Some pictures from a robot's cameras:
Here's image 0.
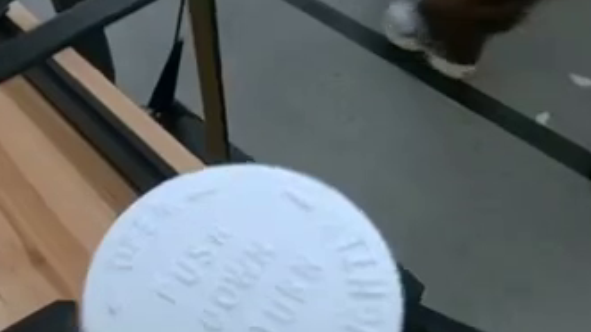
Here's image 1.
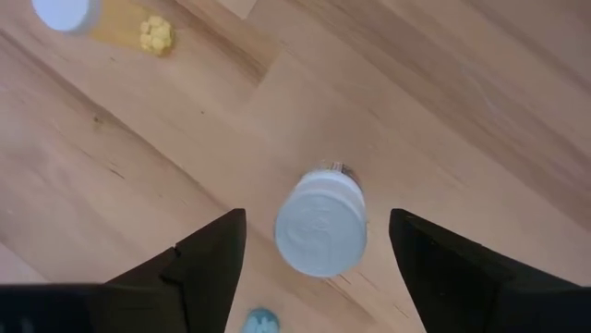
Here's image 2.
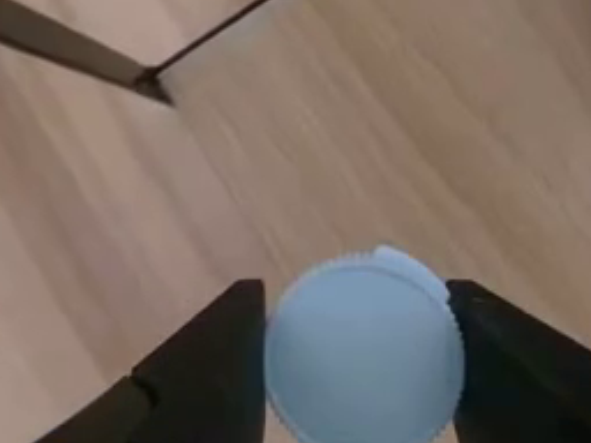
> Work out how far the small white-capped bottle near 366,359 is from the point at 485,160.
10.0 cm
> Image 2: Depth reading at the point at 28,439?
Close to 24.9 cm.
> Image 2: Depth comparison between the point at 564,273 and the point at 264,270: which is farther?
Probably the point at 264,270.
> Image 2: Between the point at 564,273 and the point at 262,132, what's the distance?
Roughly 8.3 cm in a straight line.
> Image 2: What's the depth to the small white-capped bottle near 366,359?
The depth is 9.9 cm.
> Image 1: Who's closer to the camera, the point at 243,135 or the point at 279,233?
The point at 279,233 is closest.
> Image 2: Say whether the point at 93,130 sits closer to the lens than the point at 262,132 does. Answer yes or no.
no
